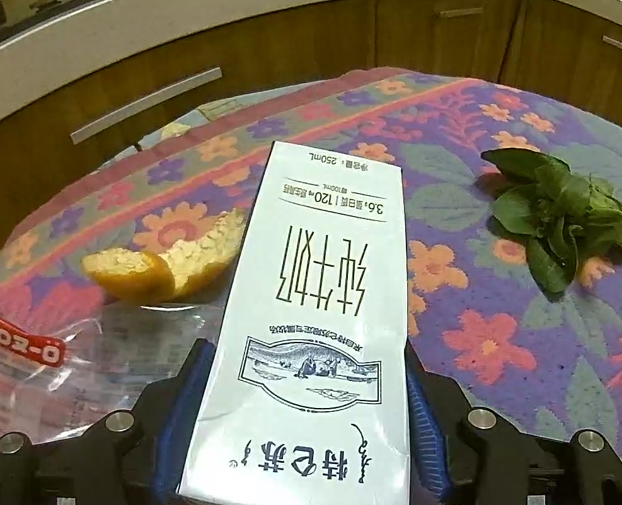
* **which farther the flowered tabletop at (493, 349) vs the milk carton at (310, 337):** The flowered tabletop
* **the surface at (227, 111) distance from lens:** 289 millimeters
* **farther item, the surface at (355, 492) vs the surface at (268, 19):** The surface at (268, 19)
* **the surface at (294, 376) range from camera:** 96 millimeters
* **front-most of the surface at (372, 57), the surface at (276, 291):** The surface at (276, 291)
